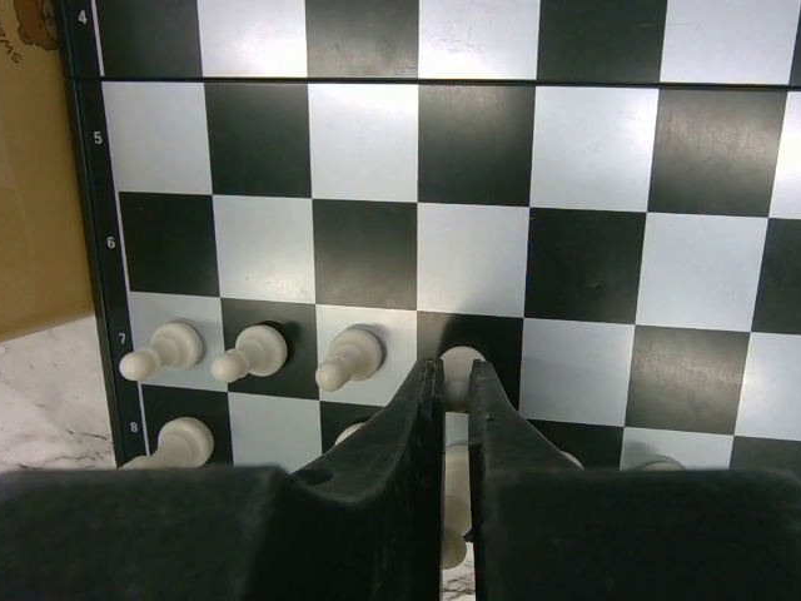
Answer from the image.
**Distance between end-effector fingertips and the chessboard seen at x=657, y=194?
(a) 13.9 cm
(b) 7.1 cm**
b

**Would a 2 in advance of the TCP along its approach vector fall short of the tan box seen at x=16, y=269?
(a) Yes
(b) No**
b

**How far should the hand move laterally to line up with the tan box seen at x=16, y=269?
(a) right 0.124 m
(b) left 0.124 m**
b

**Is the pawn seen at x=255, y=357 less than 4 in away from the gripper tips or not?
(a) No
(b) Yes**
b

